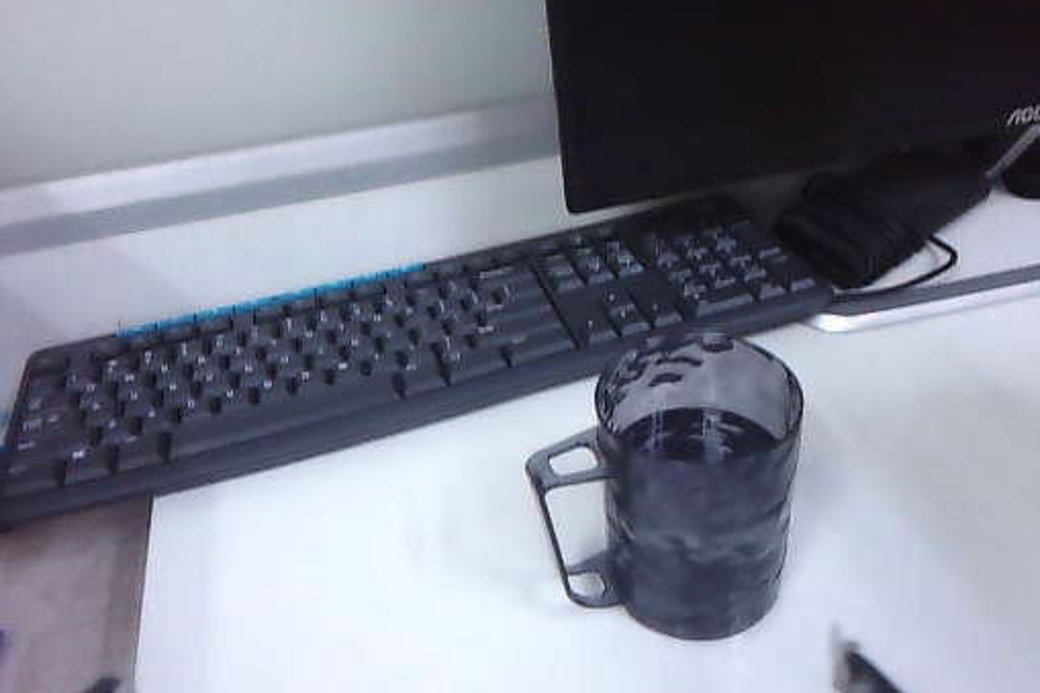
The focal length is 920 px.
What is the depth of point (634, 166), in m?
0.496
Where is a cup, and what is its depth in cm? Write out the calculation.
Pixel: (691, 444)
Edge pixels: (642, 622), (677, 336)
Size in the image = sqrt((677 - 642)^2 + (622 - 336)^2) = 288 px
Real size ≈ 11.5 cm
Distance from the camera = focal length * real size / size in the image = 920 * 11.5 / 288 = 36.7 cm
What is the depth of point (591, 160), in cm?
48.8
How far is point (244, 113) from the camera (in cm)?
53.3
